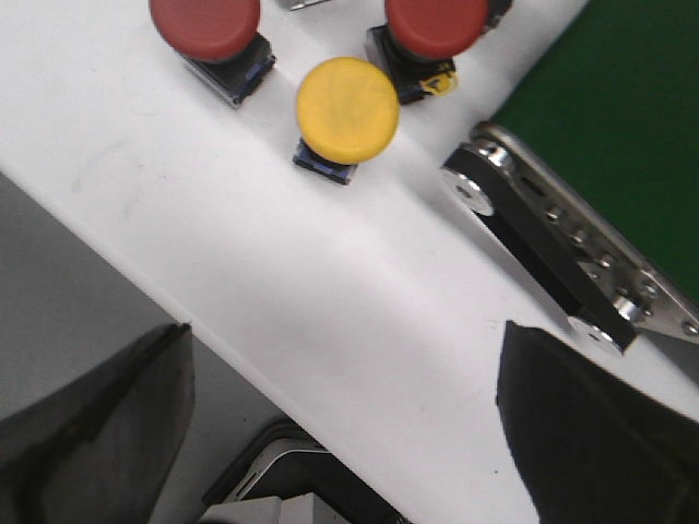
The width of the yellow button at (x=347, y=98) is 3.7 cm.
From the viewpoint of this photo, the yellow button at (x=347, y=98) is 19.4 cm away.
